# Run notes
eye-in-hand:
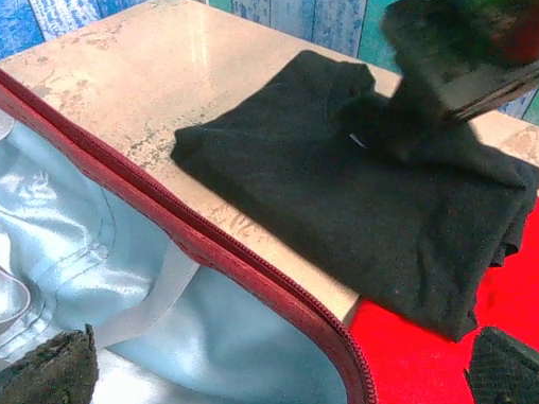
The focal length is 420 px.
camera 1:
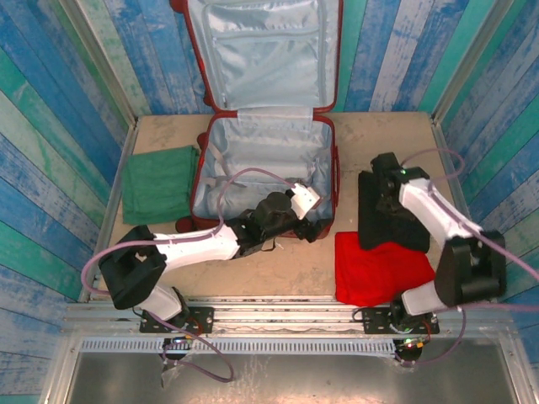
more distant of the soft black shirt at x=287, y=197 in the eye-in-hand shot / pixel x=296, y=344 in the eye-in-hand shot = the soft black shirt at x=287, y=197 in the eye-in-hand shot
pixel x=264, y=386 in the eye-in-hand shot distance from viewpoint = 19.8 cm
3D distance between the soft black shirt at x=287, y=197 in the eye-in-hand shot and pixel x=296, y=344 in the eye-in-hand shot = 16.5 cm
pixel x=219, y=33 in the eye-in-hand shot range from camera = 58.5 cm
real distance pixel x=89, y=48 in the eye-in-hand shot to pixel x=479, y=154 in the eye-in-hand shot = 47.9 cm
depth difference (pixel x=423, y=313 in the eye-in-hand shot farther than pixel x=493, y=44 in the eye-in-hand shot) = 8.1 cm
